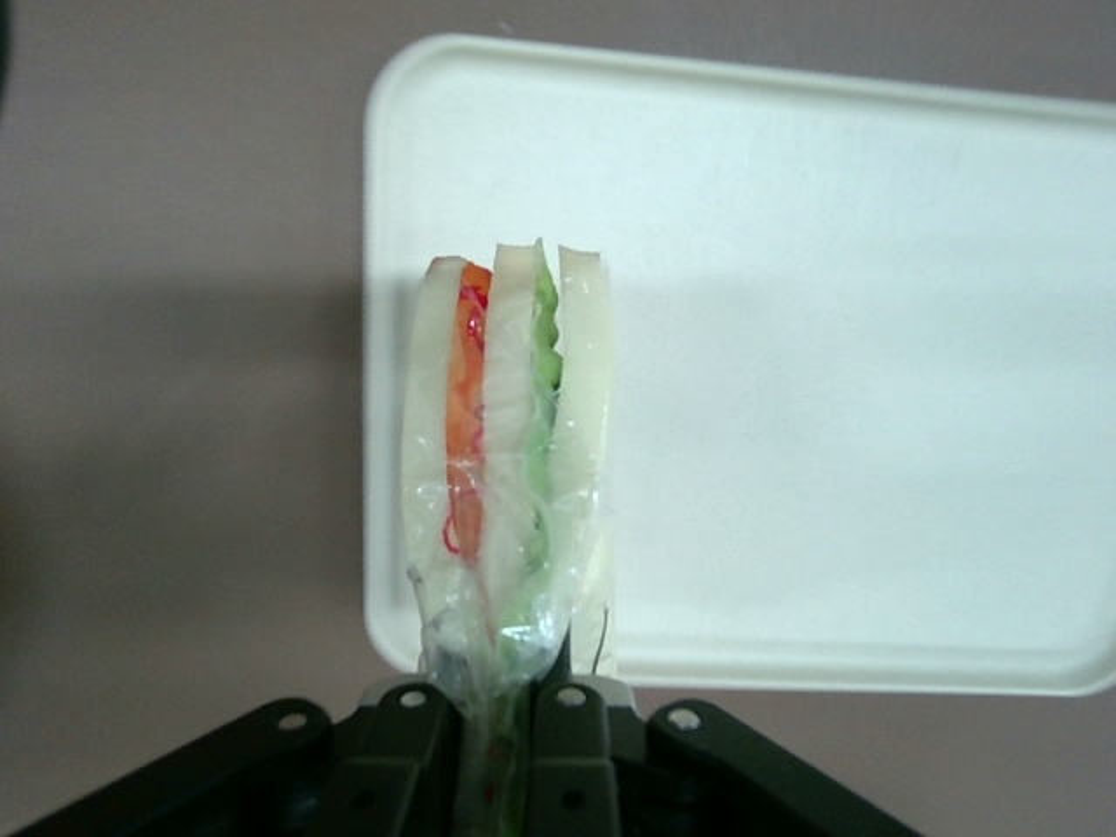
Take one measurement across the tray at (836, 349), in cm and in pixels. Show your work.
Physical span: about 28.0 cm
Opposite edges: (732, 687), (749, 67)
Apparent span = sqrt((749 - 732)^2 + (687 - 67)^2) = 620 px
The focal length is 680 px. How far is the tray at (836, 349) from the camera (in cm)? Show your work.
Distance = focal length * physical span / apparent span = 680 * 28.0 / 620 = 30.7 cm
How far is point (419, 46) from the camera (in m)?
0.252
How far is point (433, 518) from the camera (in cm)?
13.4
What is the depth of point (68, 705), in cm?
31.7
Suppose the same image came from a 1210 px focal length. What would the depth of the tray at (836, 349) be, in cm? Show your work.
Distance = focal length * physical span / apparent span = 1210 * 28.0 / 620 = 54.6 cm
